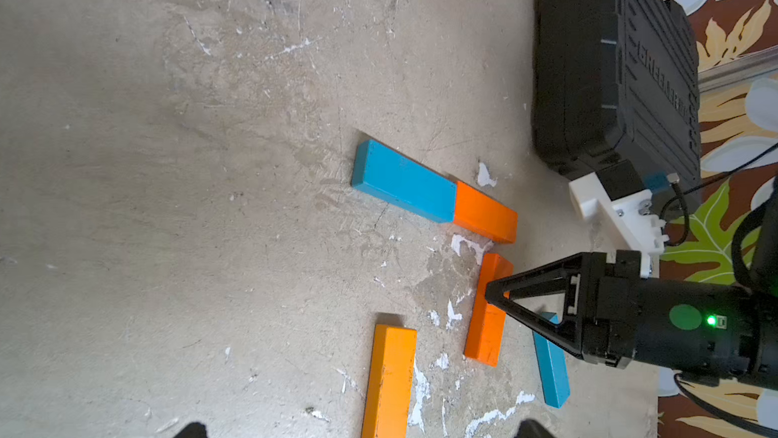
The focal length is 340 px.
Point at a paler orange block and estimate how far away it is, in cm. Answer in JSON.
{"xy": [386, 397], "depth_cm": 22.2}
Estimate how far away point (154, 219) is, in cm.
16.1
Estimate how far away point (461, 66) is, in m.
0.303
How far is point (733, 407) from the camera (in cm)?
58.7
